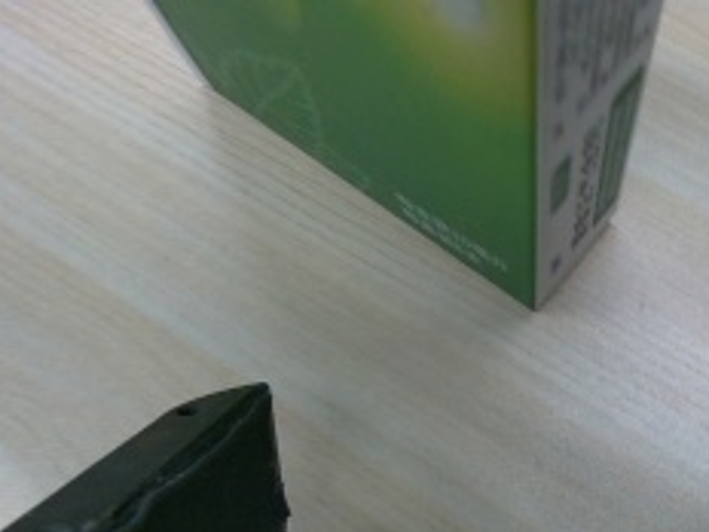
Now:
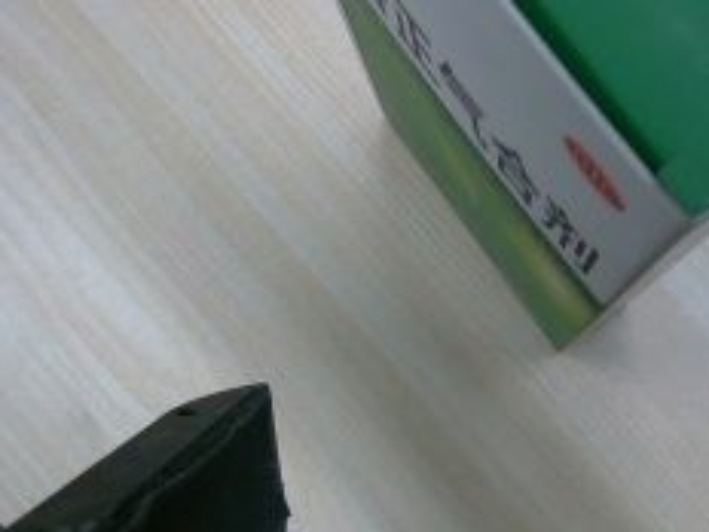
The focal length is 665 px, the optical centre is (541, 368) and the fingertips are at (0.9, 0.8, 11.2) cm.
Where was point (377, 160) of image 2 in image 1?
[201, 134]
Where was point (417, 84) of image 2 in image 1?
out of view
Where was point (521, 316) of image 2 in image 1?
[462, 278]
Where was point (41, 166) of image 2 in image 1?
out of view
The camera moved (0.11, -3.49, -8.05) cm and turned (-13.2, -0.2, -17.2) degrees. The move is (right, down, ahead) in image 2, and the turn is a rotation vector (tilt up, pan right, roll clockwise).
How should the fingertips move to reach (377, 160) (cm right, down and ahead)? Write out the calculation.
Same point in image 1: (201, 134)
Lens distortion: small
Without the rotation = (201, 134) rotated by (13.2, 0.2, 17.2) degrees = (278, -163)
Shift in y = -163 - 160 = -323 px
Pixels from centre = -163 - 368 = -531 px
Depth = (focal length * move down - pixels from centre * move ahead) / shift = (665 * (-3.49) - (-531) * (-8.05)) / (-323) = (-2320.85 - 4274.55) / (-323) = -6595.4 / (-323) = 20.4 cm
Right of the camera = (x - centre x) * depth / focal length = (377 - 541) * 20.4 / 665 = -5.0 cm
Down from the camera = (y - centre y) * depth / focal length = (160 - 368) * 20.4 / 665 = -6.4 cm
From the fingertips = (right, down, depth) - fingertips = (-5.0, -6.4, 20.4) - (0.9, 0.8, 11.2) = (-5.9, -7.2, 9.2) cm
Would the fingertips close on that exact spot? no
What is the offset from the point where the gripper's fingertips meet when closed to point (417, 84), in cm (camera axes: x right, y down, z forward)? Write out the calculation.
Same point in image 1: out of view, so can't triangulate
Depth ≈ 12.3 cm
Right of the camera = (x - centre x) * depth / focal length = (417 - 541) * 12.3 / 665 = -2.3 cm
Down from the camera = (y - centre y) * depth / focal length = (84 - 368) * 12.3 / 665 = -5.3 cm
From the fingertips = (right, down, depth) - fingertips = (-2.3, -5.3, 12.3) - (0.9, 0.8, 11.2) = (-3.2, -6.1, 1.1) cm
Would the fingertips close on that exact spot? no
